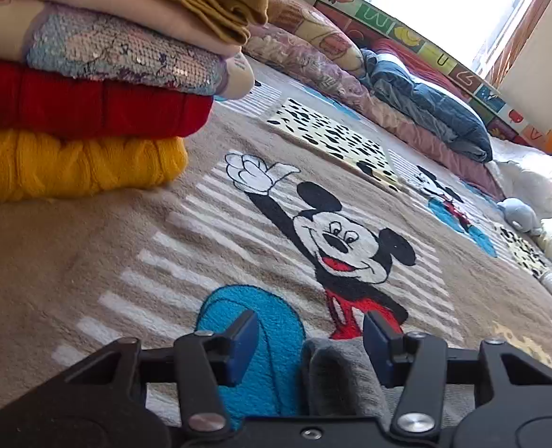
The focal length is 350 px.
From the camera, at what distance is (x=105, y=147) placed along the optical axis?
237mm

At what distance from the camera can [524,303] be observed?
465 millimetres

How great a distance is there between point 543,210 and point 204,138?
127.7cm

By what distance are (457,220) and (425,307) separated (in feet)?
1.353

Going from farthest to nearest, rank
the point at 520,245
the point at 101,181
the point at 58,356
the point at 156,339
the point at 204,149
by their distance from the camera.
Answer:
the point at 520,245 > the point at 204,149 > the point at 101,181 > the point at 156,339 > the point at 58,356

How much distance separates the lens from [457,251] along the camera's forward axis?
496 millimetres

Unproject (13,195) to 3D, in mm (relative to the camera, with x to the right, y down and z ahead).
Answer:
(-178, -21, 189)

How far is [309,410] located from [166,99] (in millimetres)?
218

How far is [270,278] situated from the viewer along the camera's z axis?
0.259 meters

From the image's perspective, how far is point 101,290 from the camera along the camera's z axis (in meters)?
0.182

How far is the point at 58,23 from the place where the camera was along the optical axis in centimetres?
14.2

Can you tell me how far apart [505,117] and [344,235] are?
1634mm

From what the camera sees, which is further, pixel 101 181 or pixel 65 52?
pixel 101 181

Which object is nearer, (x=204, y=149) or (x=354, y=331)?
(x=354, y=331)

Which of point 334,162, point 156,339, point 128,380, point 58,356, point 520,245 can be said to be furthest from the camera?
point 520,245

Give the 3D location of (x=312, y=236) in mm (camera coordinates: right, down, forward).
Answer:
(35, 12, 337)

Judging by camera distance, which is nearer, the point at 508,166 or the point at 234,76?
the point at 234,76

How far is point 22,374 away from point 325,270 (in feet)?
0.801

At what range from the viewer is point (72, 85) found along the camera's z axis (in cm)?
17.7

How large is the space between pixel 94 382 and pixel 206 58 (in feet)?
0.687

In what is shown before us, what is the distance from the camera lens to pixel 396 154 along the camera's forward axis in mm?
863

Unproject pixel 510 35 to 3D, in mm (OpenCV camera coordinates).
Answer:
(1144, -973, 1295)

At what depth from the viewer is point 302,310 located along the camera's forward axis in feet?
0.801
